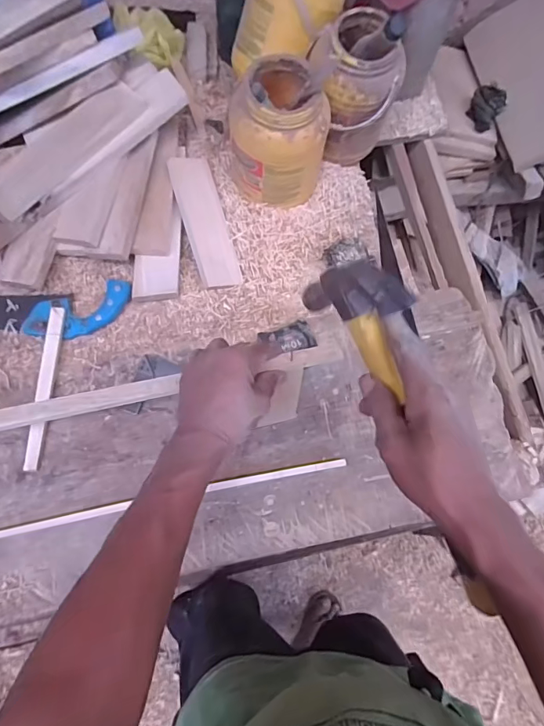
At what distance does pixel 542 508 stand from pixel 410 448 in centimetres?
126.6

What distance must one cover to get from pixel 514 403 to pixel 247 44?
2.605 feet

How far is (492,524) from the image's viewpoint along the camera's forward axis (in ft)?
1.049

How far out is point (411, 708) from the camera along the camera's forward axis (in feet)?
1.237

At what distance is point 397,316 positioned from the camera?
345 mm

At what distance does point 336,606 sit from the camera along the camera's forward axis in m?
1.287

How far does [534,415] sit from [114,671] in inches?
54.64

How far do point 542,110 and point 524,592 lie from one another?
1143mm

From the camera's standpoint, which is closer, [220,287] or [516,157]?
[220,287]

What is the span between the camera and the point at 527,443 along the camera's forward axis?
30.36 inches

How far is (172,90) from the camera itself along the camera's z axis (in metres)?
0.720

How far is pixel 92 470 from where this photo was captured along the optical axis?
669 millimetres

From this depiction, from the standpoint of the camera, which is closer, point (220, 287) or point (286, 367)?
point (286, 367)

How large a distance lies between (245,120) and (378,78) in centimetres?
22.0

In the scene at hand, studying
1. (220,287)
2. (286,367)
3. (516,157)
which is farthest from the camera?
(516,157)

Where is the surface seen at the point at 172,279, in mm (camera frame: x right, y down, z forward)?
(-173, -144, 764)

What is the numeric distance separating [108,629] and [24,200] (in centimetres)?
67.1

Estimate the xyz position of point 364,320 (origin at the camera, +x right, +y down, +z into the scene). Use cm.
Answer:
(7.9, -3.6, 37.8)

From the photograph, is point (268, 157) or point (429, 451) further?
point (268, 157)

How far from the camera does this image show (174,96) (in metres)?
0.719

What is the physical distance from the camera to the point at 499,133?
107.9 centimetres

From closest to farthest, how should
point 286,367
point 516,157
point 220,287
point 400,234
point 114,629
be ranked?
point 114,629, point 286,367, point 220,287, point 516,157, point 400,234

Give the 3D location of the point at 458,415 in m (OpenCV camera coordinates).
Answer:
(0.141, 0.040, 0.335)
